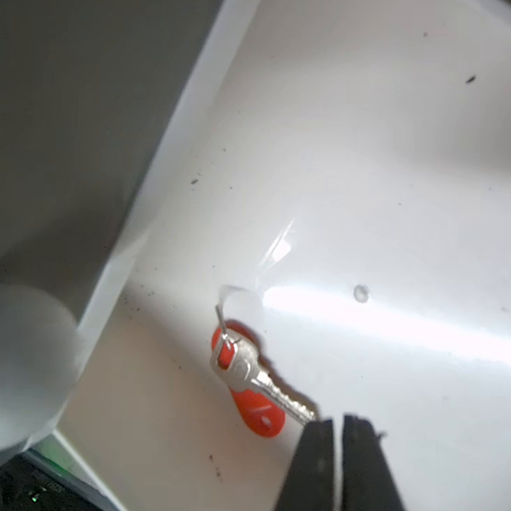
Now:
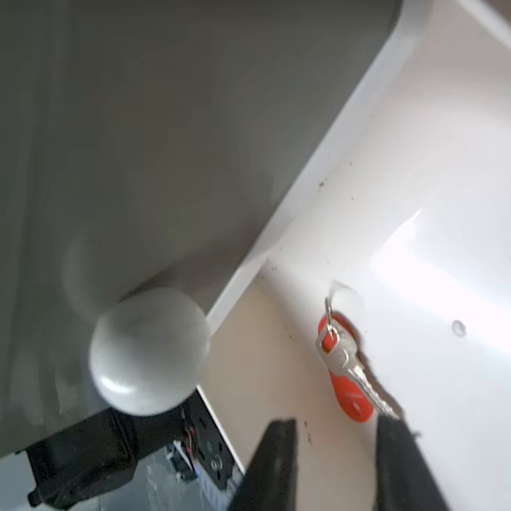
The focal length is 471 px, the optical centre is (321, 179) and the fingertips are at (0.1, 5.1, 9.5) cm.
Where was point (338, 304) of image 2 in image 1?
[231, 310]
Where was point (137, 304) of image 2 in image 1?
out of view
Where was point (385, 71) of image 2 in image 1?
out of view
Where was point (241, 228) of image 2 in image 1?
[101, 197]
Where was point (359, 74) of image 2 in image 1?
out of view
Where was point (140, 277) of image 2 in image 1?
out of view
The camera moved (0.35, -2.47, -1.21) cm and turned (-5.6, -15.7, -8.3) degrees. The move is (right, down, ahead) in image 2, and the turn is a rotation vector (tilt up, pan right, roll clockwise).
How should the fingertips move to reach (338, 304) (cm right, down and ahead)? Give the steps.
In image 1: (231, 310)
Lens distortion: small
Corrected for the turn = (231, 310) rotated by (5.6, 15.7, 8.3) degrees = (347, 255)
Parallax in y = 255 - 304 = -49 px
Pixels from centre = 255 - 179 = 76 px
Depth = (focal length × move down - pixels from centre × move ahead) / parallax = (471 × (-2.47) - 76 × (-1.21)) / (-49) = (-1163.37 - (-91.96)) / (-49) = -1071.41 / (-49) = 21.9 cm
Right of the camera ≈ 0.8 cm
Down from the camera ≈ 5.4 cm
Offset = (right, down, depth) - fingertips = (0.8, 5.4, 21.9) - (0.1, 5.1, 9.5) = (0.7, 0.3, 12.4) cm
Between the fingers? no
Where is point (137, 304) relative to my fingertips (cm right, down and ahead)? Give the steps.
In image 1: out of view, so can't triangulate
Depth ≈ 11.6 cm
Right of the camera ≈ -4.6 cm
Down from the camera ≈ 2.9 cm
Offset = (right, down, depth) - fingertips = (-4.6, 2.9, 11.6) - (0.1, 5.1, 9.5) = (-4.7, -2.2, 2.1) cm
Between the fingers? no
